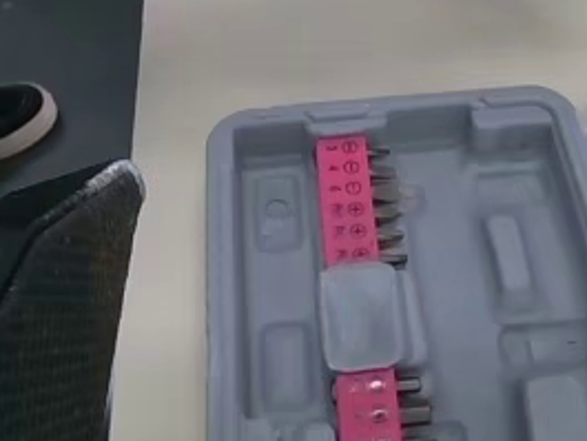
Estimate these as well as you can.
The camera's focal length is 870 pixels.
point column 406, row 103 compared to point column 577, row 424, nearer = Point column 577, row 424
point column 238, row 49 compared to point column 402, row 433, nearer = Point column 402, row 433
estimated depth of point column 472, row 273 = 259 mm
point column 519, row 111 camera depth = 271 mm
